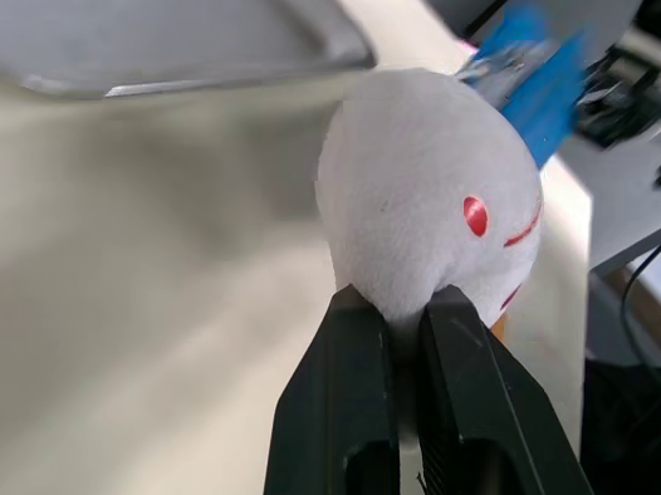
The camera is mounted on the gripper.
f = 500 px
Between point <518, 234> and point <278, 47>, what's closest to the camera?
Point <518, 234>
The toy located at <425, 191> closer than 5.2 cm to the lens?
No
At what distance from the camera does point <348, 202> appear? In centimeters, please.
8.4 cm
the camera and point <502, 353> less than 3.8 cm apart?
No
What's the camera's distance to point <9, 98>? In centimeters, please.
16.7 cm
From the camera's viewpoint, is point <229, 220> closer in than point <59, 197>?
No
